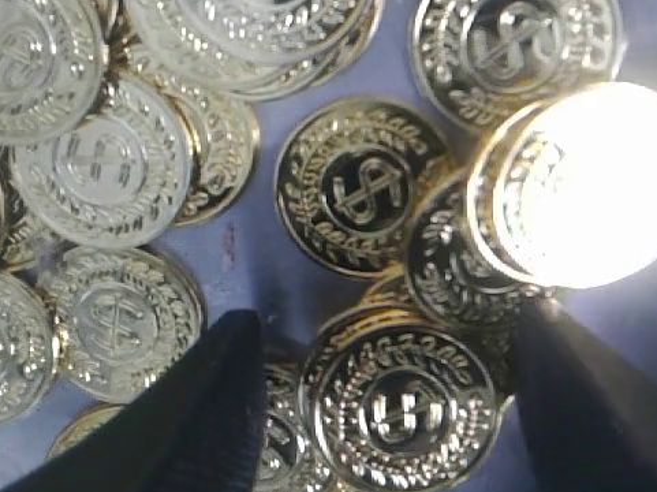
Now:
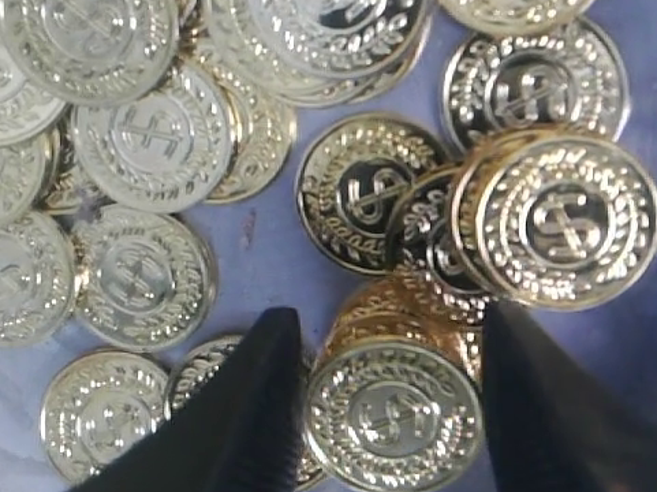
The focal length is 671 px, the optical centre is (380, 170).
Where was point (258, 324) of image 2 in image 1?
on the gripper
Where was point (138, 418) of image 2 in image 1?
hidden
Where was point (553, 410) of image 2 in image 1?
on the gripper
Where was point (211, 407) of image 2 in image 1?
on the gripper
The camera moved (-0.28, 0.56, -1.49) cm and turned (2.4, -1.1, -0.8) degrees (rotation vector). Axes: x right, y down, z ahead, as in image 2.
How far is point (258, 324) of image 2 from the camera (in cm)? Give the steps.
Match in image 1: it moves with the camera, so can't triangulate
Depth: about 10.9 cm
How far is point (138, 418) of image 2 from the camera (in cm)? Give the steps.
Match in image 1: hidden, so can't triangulate
Depth: about 15.2 cm
